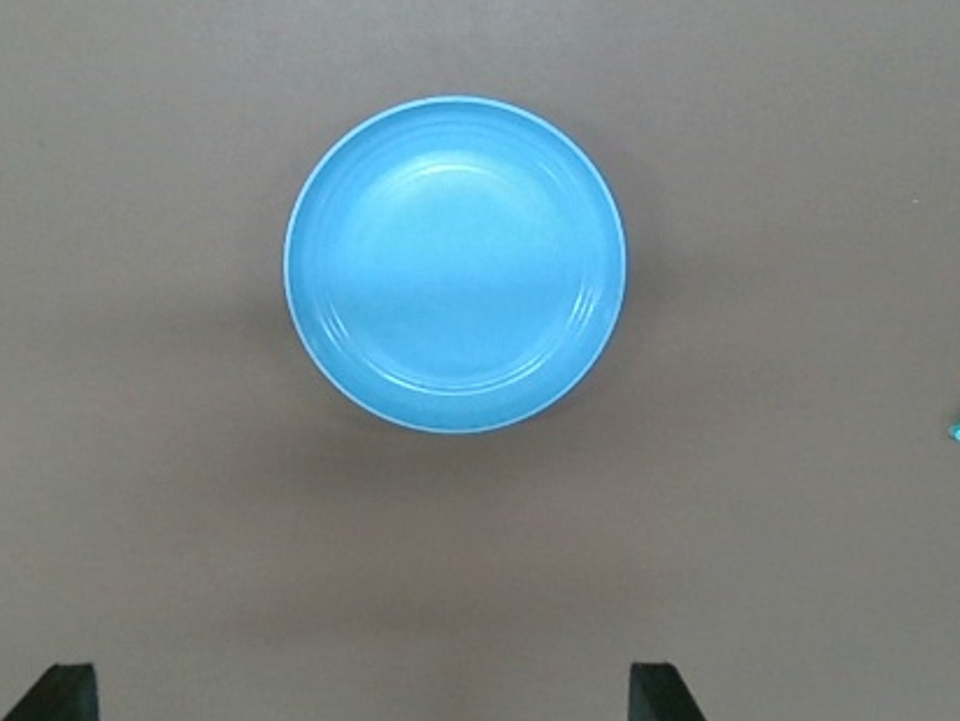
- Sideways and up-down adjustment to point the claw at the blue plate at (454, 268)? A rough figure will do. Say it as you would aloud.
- Right: twenty-eight millimetres; up: seventy-three millimetres.
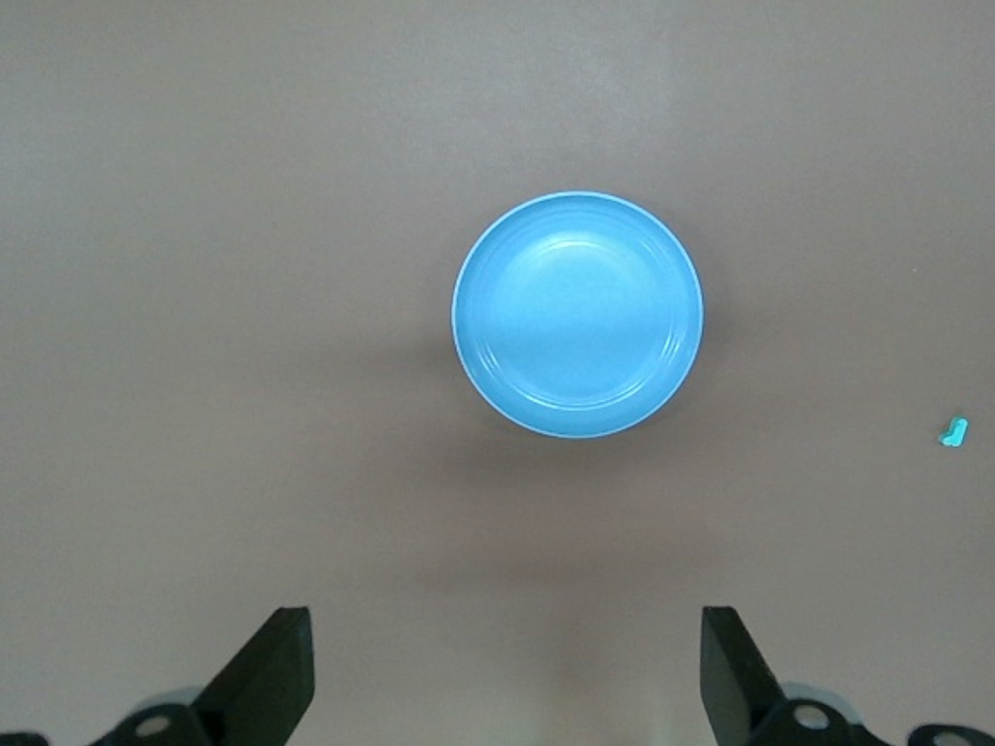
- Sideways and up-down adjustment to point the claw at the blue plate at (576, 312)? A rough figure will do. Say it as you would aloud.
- Right: thirty-one millimetres; up: seventy-seven millimetres.
